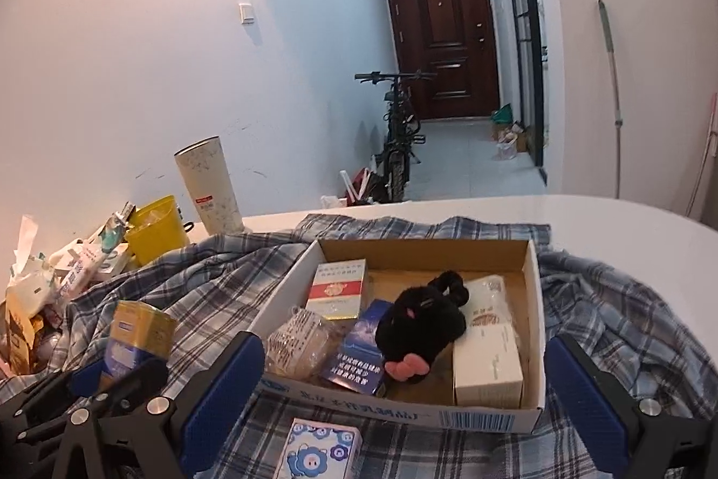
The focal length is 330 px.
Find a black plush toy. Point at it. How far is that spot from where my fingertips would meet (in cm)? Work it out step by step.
Where the fingertips would meet: at (404, 330), depth ≈ 12.9 cm
Black plush toy: at (425, 321), depth ≈ 21.7 cm
Forward = object depth − fingertip depth = 21.7 − 12.9 = 8.8 cm
Right of the fingertips ≈ 1.5 cm
Down from the fingertips ≈ 1.9 cm
Straight-line distance = √(forward² + right² + down²) = √(8.8² + 1.5² + 1.9²) = 9.1 cm
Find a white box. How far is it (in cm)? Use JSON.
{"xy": [488, 359], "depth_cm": 19.5}
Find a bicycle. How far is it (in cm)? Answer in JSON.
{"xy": [398, 127], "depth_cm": 238.3}
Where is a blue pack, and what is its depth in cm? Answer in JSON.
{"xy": [357, 352], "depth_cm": 25.5}
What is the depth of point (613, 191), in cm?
136.3
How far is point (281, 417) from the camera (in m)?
0.231
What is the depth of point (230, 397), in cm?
7.7
